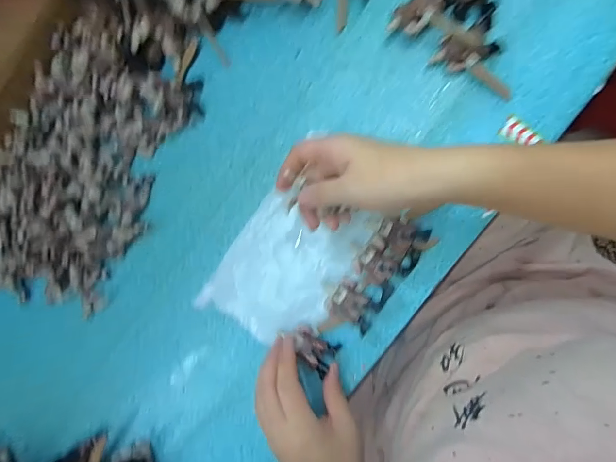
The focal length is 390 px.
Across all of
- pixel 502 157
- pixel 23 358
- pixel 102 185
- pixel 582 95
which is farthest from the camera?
pixel 23 358

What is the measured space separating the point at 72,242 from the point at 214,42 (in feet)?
0.75

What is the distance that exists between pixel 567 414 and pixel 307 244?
24.0cm

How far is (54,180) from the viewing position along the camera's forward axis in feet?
1.20

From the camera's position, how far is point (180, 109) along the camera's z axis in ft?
1.25

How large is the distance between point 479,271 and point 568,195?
0.22 m

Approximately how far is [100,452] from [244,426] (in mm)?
139

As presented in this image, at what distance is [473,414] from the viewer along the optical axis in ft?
0.83

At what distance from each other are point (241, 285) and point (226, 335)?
0.05 metres

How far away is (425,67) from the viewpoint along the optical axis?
351mm

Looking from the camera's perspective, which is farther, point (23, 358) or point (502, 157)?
point (23, 358)

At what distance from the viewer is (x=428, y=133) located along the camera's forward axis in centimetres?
35.4

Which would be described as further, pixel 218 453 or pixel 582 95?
pixel 218 453

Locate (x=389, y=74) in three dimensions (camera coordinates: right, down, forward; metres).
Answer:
(0.076, -0.146, 0.358)

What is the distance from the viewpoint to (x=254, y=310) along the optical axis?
15.33 inches

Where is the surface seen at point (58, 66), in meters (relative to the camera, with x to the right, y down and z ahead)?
(-0.230, -0.153, 0.372)

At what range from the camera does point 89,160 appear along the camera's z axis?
377 millimetres

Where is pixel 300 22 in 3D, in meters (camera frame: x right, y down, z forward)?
(-0.006, -0.199, 0.371)

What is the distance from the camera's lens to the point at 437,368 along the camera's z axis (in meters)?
0.35

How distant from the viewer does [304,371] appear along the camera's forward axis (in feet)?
1.25

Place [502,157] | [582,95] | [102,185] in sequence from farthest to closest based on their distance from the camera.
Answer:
[102,185]
[582,95]
[502,157]

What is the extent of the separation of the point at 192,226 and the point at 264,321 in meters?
0.12

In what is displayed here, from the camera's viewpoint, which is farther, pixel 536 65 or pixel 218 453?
pixel 218 453
